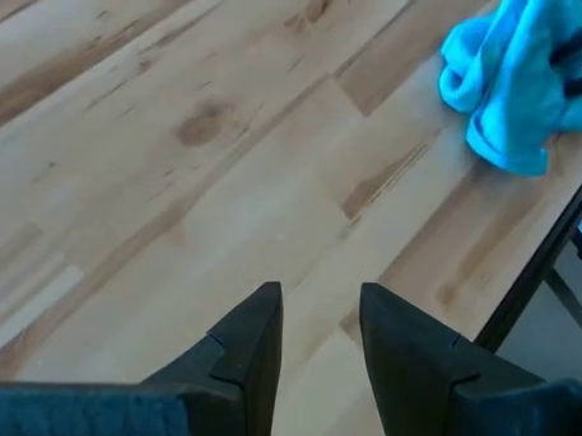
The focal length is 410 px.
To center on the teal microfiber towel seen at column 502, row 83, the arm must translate right.
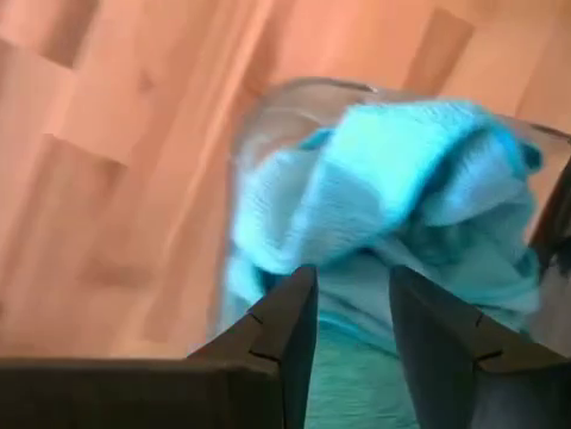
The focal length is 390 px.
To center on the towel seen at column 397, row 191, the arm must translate right.
